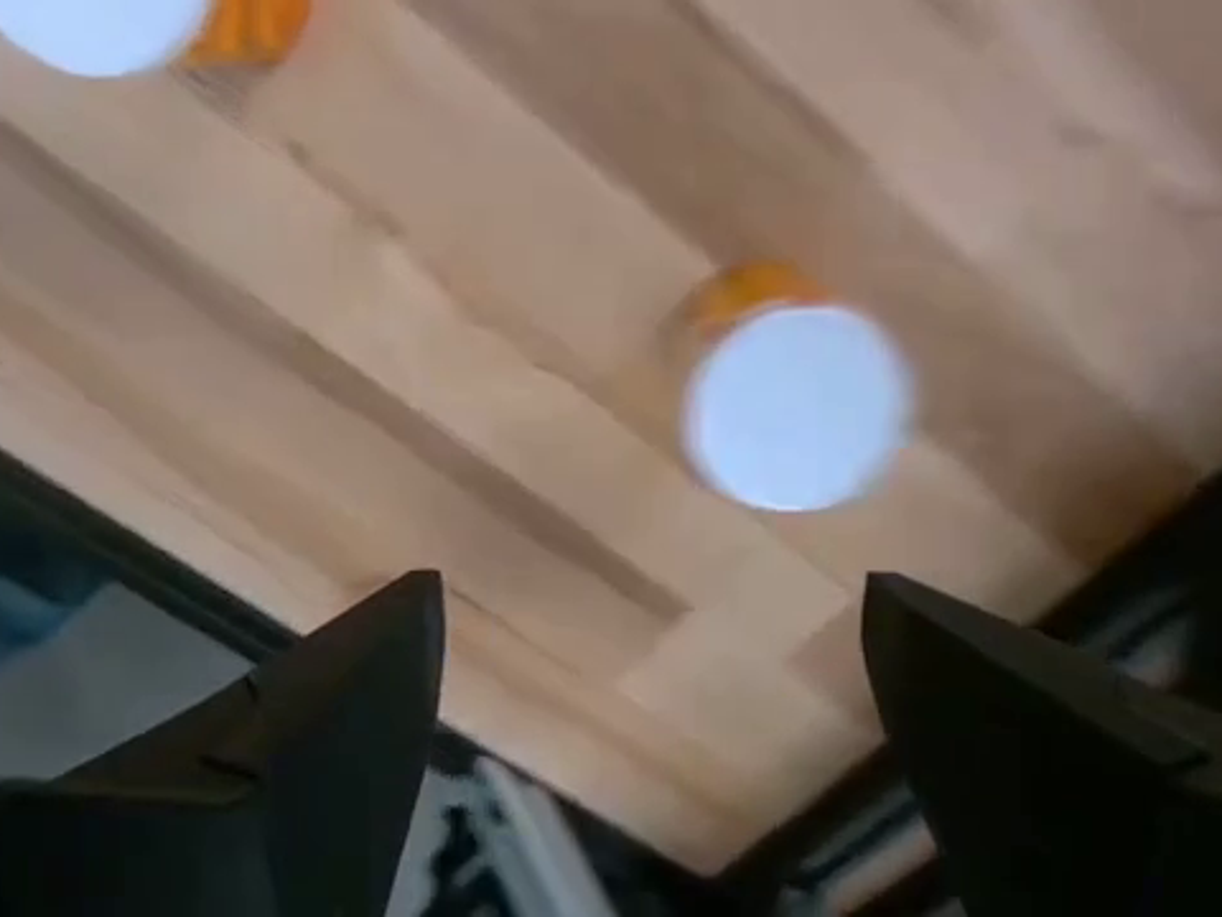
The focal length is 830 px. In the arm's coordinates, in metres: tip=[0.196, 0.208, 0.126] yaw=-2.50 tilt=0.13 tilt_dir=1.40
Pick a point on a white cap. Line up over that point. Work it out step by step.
White cap: at (803, 383)
Where the gripper would land: (671, 310)
Gap right in the image: about 0.027 m
Gap up in the image: about 0.005 m, after correcting for the viewing angle (in raw pixels, the point is below the landing spot)
Image right, in the arm's axes = (cos(yaw), sin(yaw)) = (cos(-2.50), sin(-2.50)) = (-0.801, -0.598)
Image up, in the arm's axes = (-sin(yaw), cos(yaw)) = (0.598, -0.801)
Move = gap right * image right + gap up * image up = 0.027 * (-0.801, -0.598) + 0.005 * (0.598, -0.801) = (-0.019, -0.020) m
New position = tip + move = (0.196, 0.208) + (-0.019, -0.020) = (0.177, 0.188) m
Distance to move = sqrt((-0.019)^2 + (-0.020)^2) = 0.028 m
Lined up to begin with (within 0.02 m)? 0.028 >= 0.02, so no
